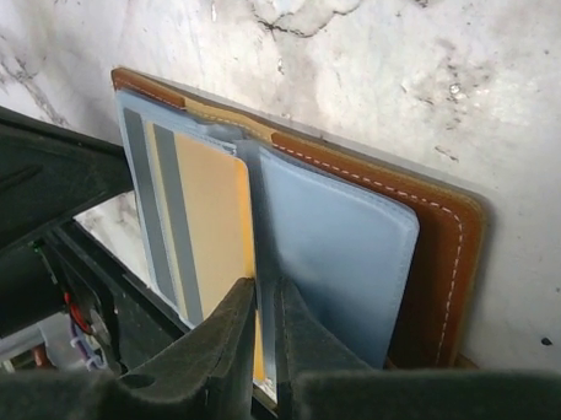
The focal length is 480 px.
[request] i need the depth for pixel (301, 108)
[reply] Around 0.12 m.
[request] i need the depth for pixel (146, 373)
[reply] Around 0.08 m.
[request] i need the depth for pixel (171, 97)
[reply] Around 0.16 m.
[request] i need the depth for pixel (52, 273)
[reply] Around 0.38 m.
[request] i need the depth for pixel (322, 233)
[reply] Around 0.12 m.
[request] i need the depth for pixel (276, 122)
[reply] Around 0.13 m.
